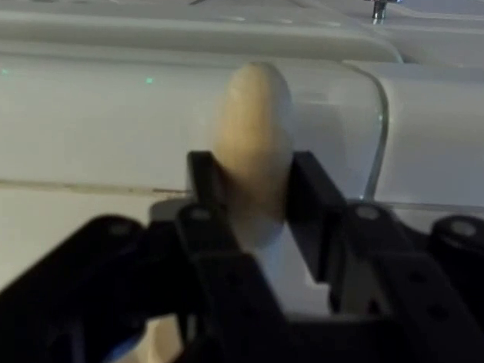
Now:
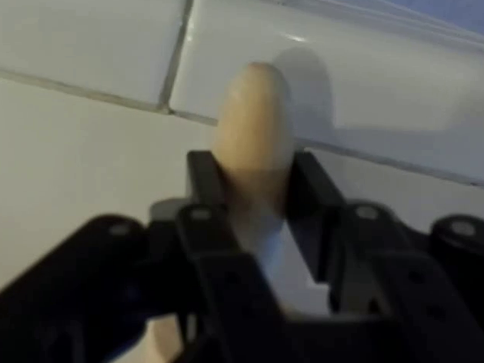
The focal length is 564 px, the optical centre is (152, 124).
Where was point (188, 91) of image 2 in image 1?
[389, 184]
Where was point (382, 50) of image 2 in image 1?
out of view
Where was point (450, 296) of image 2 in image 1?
on the gripper
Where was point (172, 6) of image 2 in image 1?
[368, 110]
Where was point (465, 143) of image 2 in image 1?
out of view
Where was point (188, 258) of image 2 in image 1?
on the gripper
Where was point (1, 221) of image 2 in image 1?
hidden
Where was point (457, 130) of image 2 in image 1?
out of view
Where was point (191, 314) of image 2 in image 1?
on the gripper
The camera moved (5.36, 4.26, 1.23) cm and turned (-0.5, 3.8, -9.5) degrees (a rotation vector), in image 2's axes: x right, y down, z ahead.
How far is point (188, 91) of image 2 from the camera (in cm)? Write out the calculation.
Match in image 1: (389, 184)
Lens distortion: small
With the camera's turn undone = (389, 184) rotated by (0.5, -3.8, 9.5) degrees = (334, 212)
Disparity in x = 334 - 188 = 146 px
Pixels from centre = 334 - 152 = 182 px
Depth = (focal length * move right - pixels from centre * move ahead) / disparity = (564 * 5.36 - 182 * 1.23) / 146 = (3023.04 - 223.86) / 146 = 2799.18 / 146 = 19.2 cm
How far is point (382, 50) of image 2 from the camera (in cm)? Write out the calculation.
Match in image 1: out of view, so can't triangulate
Depth: about 18.9 cm
